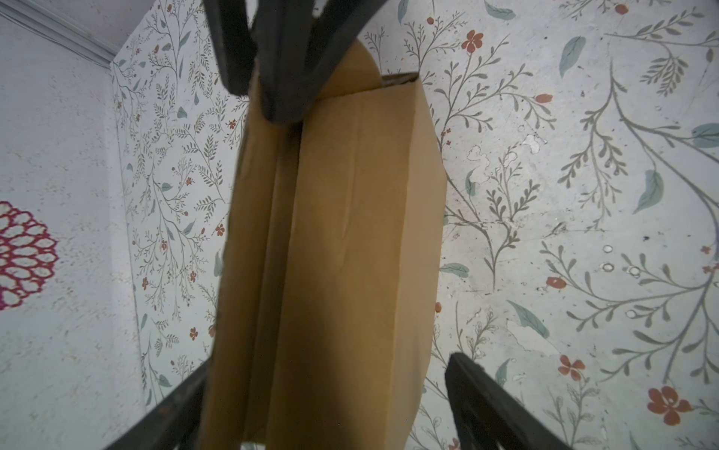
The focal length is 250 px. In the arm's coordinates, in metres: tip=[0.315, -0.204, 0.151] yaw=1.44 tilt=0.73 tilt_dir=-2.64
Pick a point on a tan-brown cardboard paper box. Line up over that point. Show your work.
Tan-brown cardboard paper box: at (315, 247)
Spot straight below the gripper: (418, 297)
Gap right in the image ≈ -0.006 m
Gap up in the image ≈ 0.042 m
Image right, in the arm's axes = (cos(yaw), sin(yaw)) = (cos(1.44), sin(1.44)) = (0.130, 0.991)
Image up, in the arm's axes = (-sin(yaw), cos(yaw)) = (-0.991, 0.130)
Move = gap right × image right + gap up × image up = -0.006 × (0.130, 0.991) + 0.042 × (-0.991, 0.130) = (-0.042, 0.000) m
Target = tip + move = (0.315, -0.204) + (-0.042, 0.000) = (0.273, -0.204) m
Length of the move = √((-0.042)² + 0.000²) = 0.042 m
Already lined up (within 0.02 m)? 0.042 ≥ 0.02, so no
